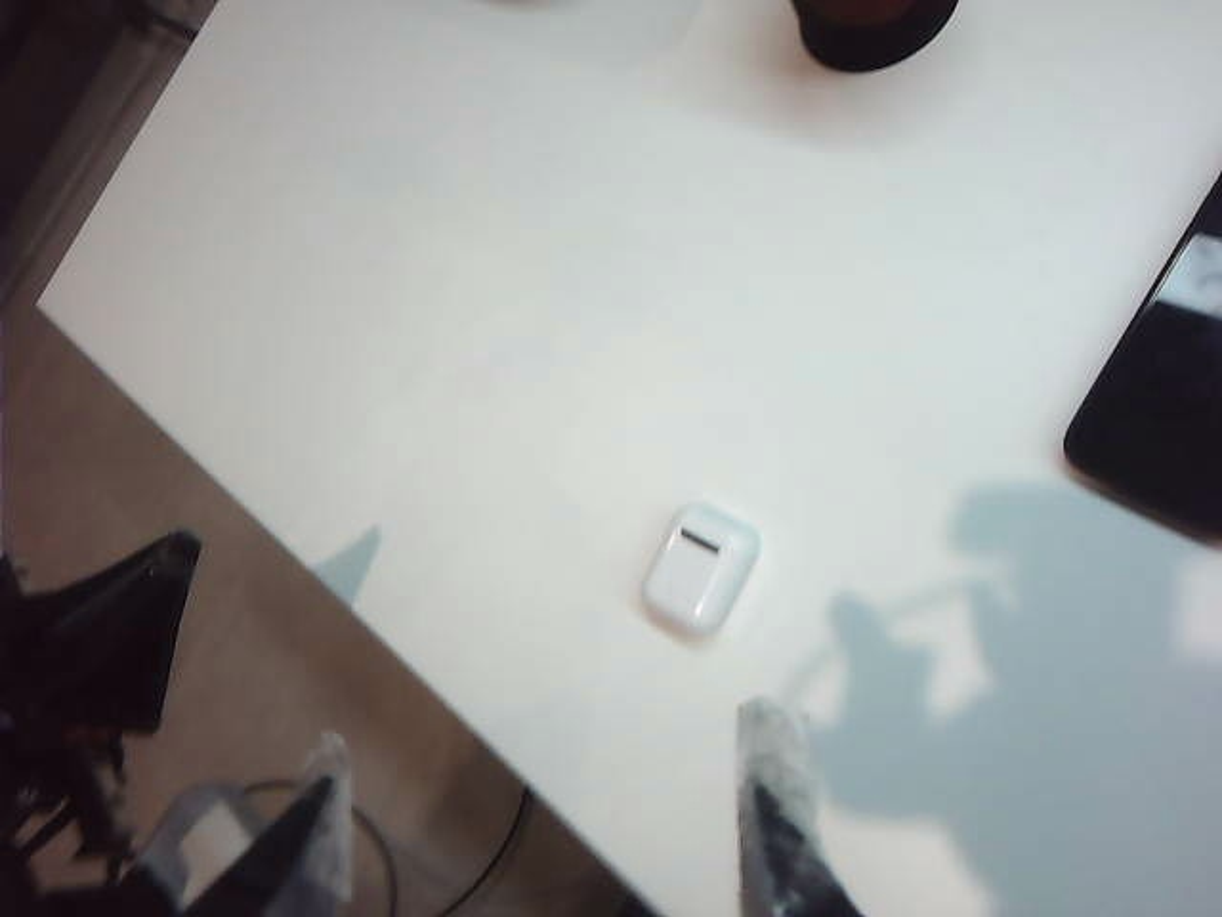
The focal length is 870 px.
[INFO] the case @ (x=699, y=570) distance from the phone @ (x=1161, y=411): 20 centimeters
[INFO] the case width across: 4 centimeters
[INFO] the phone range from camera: 34 centimeters
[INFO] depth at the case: 40 centimeters
